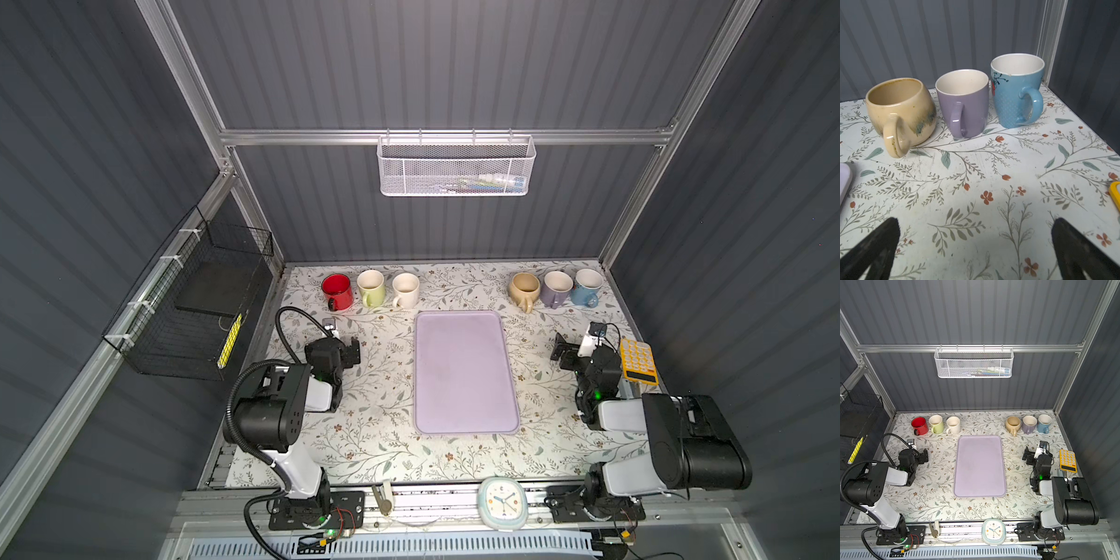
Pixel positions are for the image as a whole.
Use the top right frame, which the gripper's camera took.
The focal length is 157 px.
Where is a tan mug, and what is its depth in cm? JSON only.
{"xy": [900, 111], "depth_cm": 21.5}
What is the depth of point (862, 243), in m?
0.072
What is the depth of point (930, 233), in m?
0.179
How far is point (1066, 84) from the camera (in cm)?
39.9
